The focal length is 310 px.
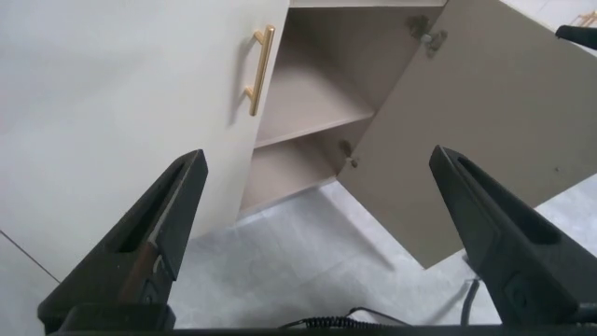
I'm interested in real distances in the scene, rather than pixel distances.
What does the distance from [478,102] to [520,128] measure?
0.089m

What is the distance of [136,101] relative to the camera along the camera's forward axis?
35.5 cm

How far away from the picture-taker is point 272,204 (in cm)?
101.4

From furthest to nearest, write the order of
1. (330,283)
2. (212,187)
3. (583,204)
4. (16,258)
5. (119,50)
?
1. (583,204)
2. (330,283)
3. (212,187)
4. (16,258)
5. (119,50)

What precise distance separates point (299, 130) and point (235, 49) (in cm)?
33.2

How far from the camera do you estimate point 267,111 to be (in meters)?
0.696

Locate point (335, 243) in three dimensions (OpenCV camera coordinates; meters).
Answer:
(0.126, 0.237, 1.007)

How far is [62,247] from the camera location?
513 millimetres

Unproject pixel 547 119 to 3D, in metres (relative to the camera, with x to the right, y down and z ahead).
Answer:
(0.443, -0.093, 0.533)

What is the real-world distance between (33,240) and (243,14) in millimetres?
458

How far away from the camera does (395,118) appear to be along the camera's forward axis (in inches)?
30.27

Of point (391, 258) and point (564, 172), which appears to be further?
point (391, 258)

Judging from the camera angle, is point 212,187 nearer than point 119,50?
No

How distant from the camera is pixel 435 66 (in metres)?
0.649

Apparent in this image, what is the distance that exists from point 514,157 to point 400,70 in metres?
0.306

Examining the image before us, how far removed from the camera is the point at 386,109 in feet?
2.547

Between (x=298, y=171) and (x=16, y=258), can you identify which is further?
(x=298, y=171)

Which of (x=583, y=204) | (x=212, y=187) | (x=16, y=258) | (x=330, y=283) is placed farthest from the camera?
(x=583, y=204)

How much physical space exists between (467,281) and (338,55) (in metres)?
0.902

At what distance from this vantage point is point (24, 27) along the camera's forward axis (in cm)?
23.9

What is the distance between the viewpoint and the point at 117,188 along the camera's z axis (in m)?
0.466

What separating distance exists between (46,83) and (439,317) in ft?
3.658

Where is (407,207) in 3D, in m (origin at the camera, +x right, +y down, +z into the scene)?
(0.306, 0.101, 0.846)
